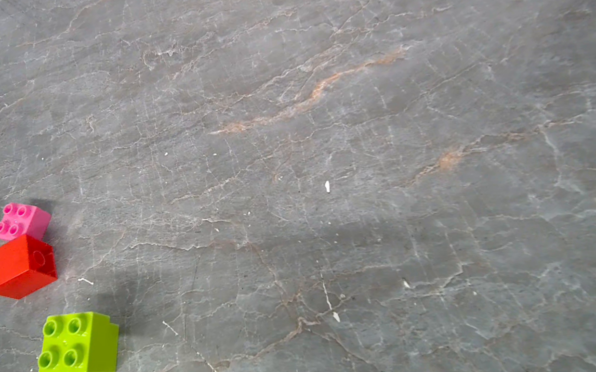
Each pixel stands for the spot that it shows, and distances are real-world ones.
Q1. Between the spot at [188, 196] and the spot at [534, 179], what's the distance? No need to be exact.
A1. It comes to 24 centimeters.

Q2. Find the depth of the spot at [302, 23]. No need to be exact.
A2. Estimated at 34 centimeters.

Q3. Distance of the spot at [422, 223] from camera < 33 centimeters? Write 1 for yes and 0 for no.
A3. 1

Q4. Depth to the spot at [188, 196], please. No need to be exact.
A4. 26 centimeters or so.

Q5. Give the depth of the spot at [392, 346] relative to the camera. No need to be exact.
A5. 21 centimeters or so.

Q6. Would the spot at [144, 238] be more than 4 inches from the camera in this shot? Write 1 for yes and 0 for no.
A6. 1

